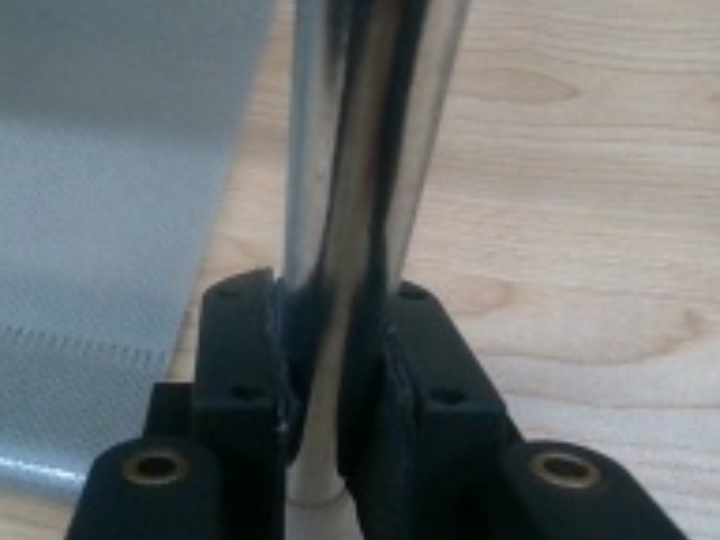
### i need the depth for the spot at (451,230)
Roughly 0.169 metres.

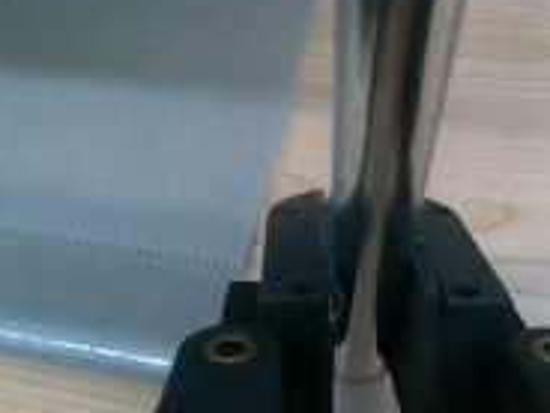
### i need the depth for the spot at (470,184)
Roughly 0.159 metres.

